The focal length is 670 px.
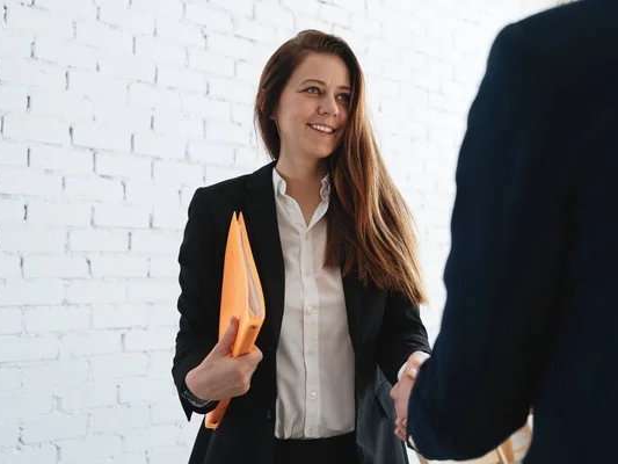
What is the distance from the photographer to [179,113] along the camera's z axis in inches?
98.0

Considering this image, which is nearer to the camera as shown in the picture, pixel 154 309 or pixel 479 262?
pixel 479 262

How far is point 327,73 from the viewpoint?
5.27ft

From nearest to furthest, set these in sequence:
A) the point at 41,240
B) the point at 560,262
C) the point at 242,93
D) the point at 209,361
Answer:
the point at 560,262 < the point at 209,361 < the point at 41,240 < the point at 242,93

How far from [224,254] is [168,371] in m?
1.13

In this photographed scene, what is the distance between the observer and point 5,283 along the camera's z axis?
6.84ft

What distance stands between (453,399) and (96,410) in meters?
1.92

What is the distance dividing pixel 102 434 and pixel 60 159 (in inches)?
37.0

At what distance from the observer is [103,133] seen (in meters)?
2.31

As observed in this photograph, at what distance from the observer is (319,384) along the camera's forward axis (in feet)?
4.60

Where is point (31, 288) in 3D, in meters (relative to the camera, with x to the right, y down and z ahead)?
(-0.89, 0.18, 2.14)

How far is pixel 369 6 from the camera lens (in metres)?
3.13

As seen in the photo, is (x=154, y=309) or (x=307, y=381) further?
(x=154, y=309)

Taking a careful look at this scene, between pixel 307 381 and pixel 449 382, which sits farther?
pixel 307 381

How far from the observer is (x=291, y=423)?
4.55ft

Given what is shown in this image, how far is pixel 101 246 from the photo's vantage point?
2.29 meters

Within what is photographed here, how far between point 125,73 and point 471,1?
2097mm

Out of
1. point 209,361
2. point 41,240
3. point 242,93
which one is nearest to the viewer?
point 209,361

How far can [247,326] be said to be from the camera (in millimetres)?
1080

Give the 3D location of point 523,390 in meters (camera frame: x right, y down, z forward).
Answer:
(0.19, 0.14, 0.60)

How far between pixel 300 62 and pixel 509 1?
264 cm

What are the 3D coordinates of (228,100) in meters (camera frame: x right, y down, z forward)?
(-0.31, -0.52, 2.62)

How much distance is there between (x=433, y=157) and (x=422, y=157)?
0.25 ft
